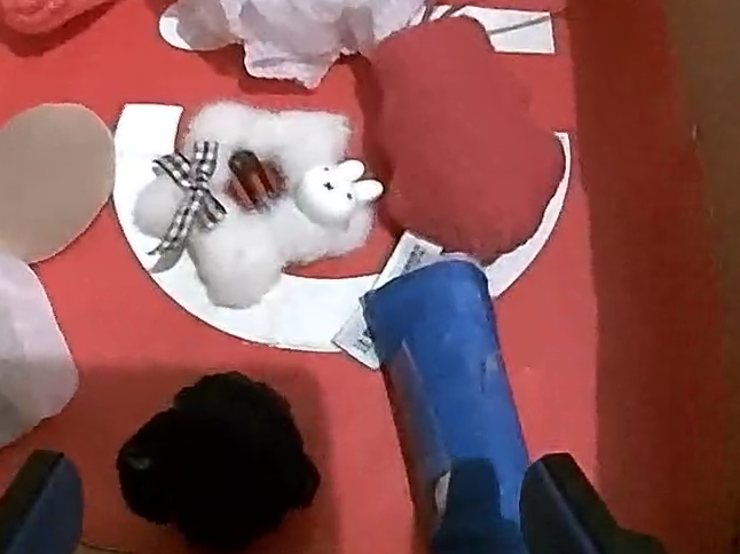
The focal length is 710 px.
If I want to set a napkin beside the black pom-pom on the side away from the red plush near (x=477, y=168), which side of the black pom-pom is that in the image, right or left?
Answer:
left
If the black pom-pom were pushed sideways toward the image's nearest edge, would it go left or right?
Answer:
left
